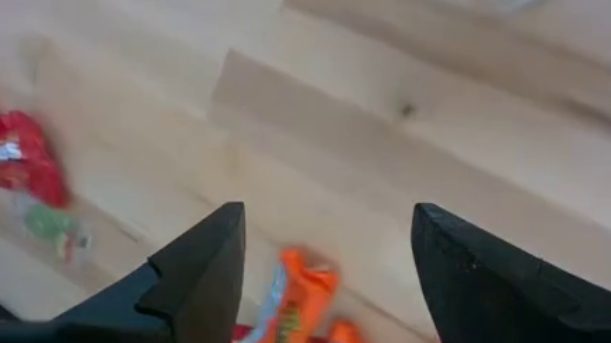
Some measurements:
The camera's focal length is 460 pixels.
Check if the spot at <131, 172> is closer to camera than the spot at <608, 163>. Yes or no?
no
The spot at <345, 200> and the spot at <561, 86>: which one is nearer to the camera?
spot at <561, 86>
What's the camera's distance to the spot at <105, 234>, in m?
0.298
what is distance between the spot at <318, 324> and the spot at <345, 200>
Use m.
0.077
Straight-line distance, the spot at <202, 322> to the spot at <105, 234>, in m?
0.256
